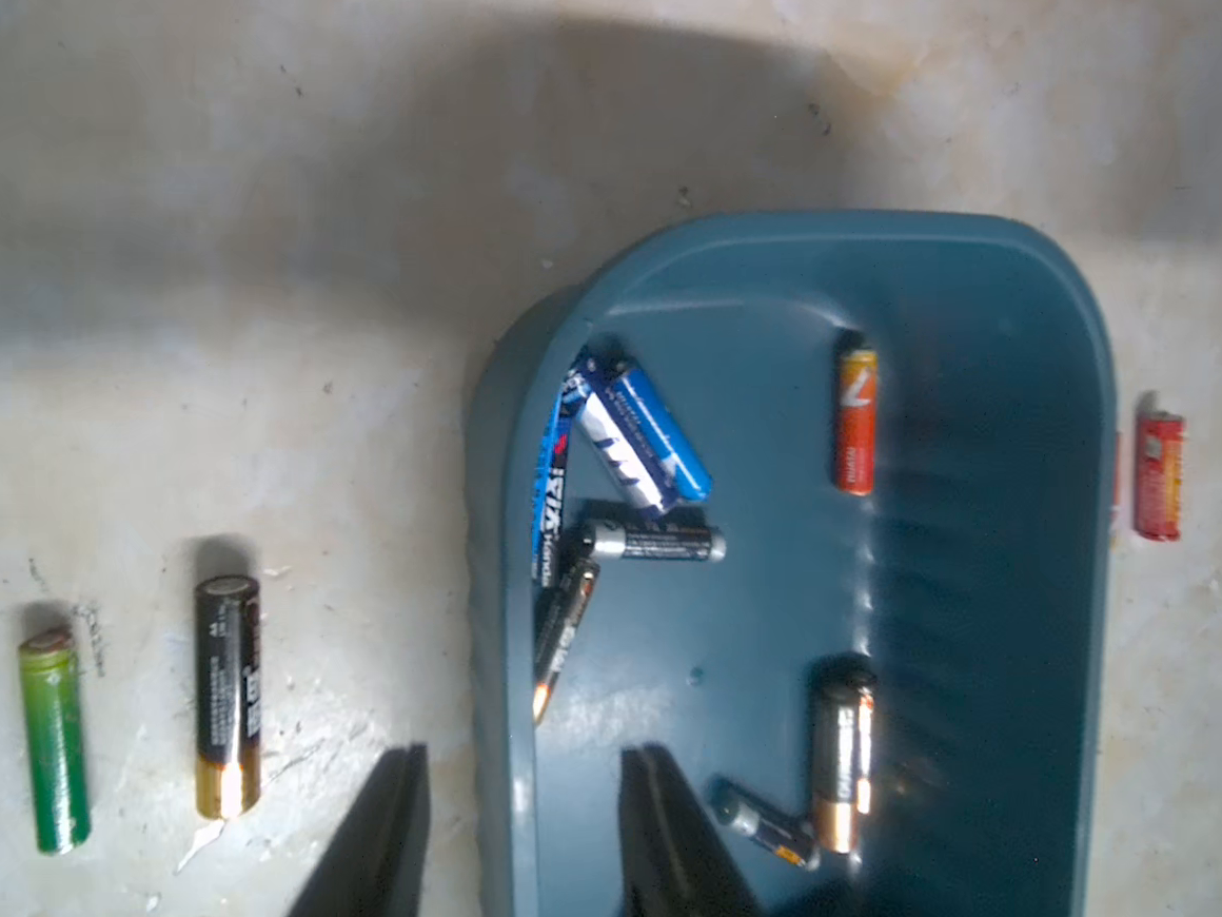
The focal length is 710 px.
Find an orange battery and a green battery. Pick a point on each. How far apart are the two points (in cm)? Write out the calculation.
Orange battery: pixel (859, 362), depth: about 21.7 cm
Green battery: pixel (52, 651), depth: about 14.7 cm
Offset in the image plane: about 20.7 cm
Depth offset = 21.7 - 14.7 = 7.0 cm
Total distance = sqrt(offset in the image plane^2 + depth offset^2) = sqrt(20.7^2 + 7.0^2) = 21.9 cm
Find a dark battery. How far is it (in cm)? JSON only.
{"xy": [227, 599], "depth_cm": 15.5}
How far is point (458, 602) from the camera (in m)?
0.187
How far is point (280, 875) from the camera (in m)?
0.177
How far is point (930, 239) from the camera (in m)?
0.148
